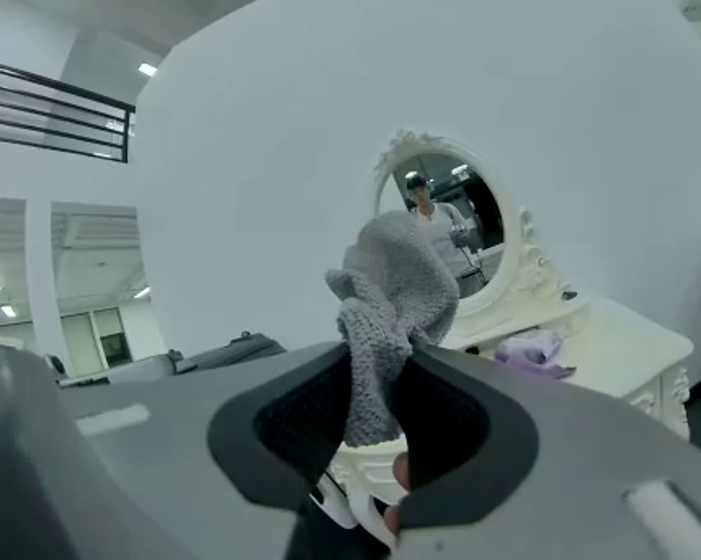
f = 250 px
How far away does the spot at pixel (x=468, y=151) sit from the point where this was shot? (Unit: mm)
728
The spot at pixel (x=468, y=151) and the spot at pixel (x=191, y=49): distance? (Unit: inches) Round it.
95
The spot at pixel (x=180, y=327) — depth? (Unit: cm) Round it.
169
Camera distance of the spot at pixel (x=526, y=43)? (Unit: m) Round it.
0.54
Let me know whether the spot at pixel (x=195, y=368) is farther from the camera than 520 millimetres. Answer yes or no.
yes
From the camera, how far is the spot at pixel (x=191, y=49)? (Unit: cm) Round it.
136
